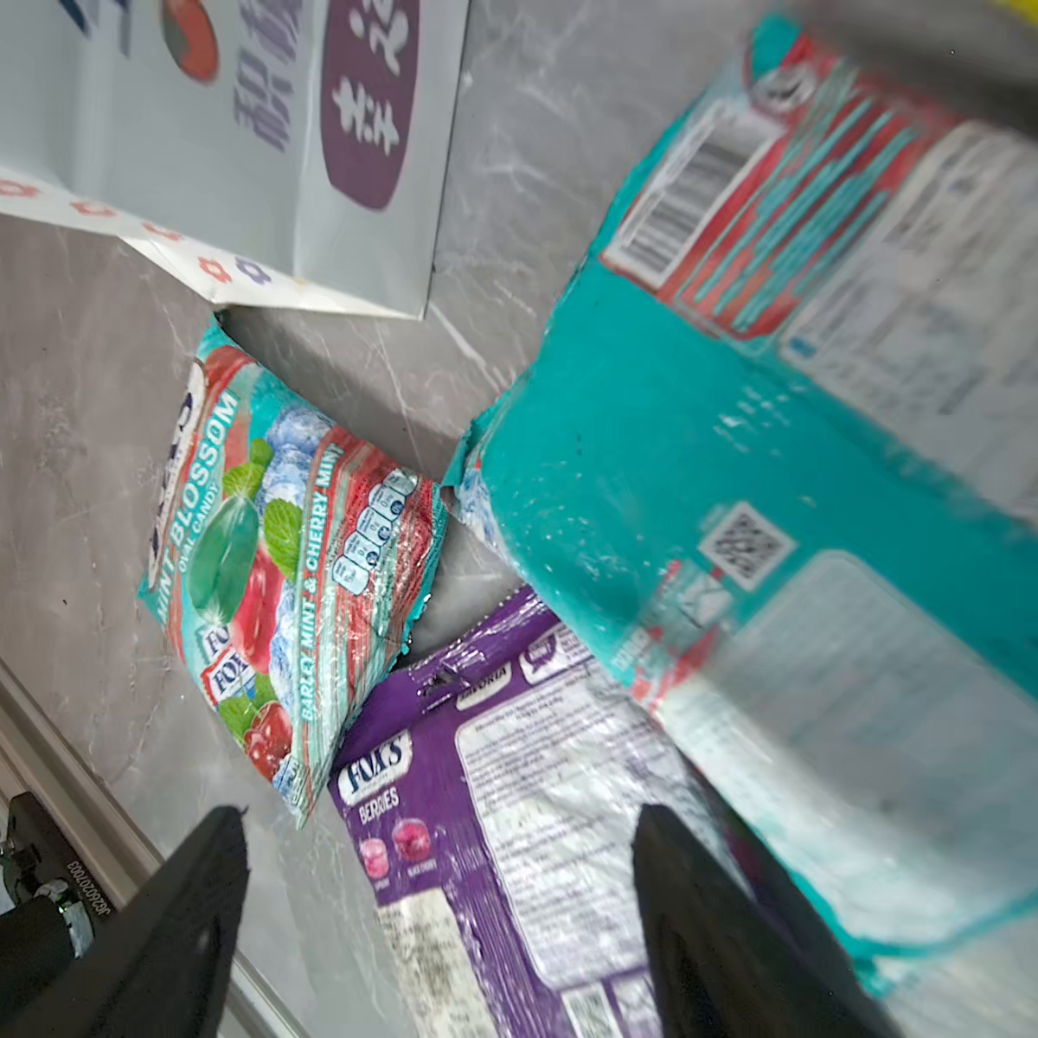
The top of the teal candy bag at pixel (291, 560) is 3.6 cm above the work surface.
